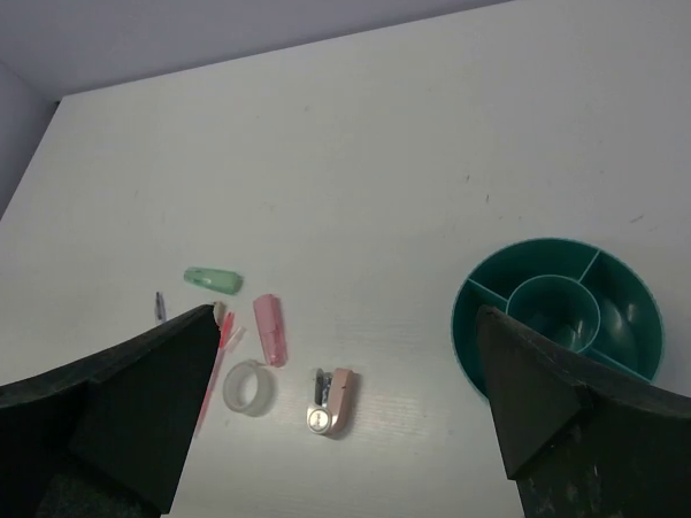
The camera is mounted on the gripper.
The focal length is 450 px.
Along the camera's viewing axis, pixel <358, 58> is 26.3 inches out.
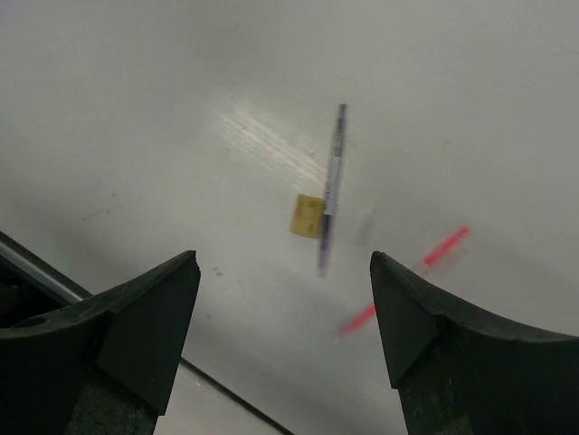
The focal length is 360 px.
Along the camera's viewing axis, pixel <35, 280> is 12.8 inches out.
